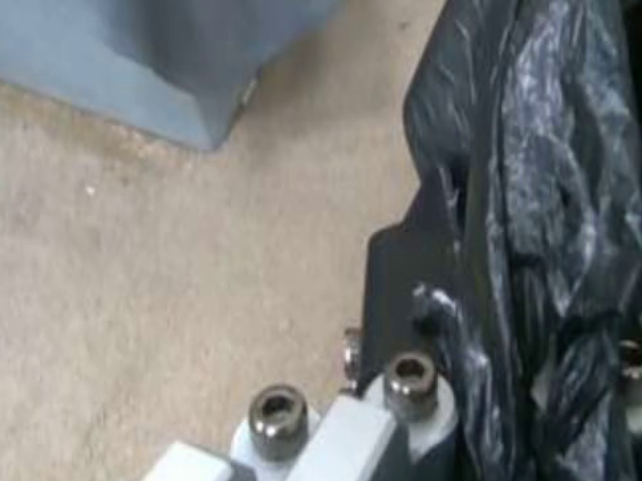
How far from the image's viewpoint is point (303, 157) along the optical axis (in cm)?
56.2

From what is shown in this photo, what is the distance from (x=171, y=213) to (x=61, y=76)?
0.137 meters

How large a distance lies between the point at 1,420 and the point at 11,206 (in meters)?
0.153

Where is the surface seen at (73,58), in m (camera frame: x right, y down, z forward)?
(-0.202, -0.113, 0.557)

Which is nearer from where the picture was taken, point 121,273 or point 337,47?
point 121,273

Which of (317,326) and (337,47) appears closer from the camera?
(317,326)

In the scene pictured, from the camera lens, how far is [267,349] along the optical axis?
489 millimetres

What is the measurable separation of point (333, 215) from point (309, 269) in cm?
4.2

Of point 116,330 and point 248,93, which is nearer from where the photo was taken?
point 116,330

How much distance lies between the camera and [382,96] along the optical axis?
576mm

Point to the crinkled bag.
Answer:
[537, 180]

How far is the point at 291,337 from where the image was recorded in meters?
0.490

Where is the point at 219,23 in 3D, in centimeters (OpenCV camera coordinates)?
(-6.5, -10.7, 43.5)

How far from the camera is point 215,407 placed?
0.475 metres

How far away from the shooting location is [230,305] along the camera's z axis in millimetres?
511

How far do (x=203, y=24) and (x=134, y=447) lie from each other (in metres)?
0.226

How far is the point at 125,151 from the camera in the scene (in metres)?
0.595

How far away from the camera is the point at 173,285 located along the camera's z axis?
0.527 meters
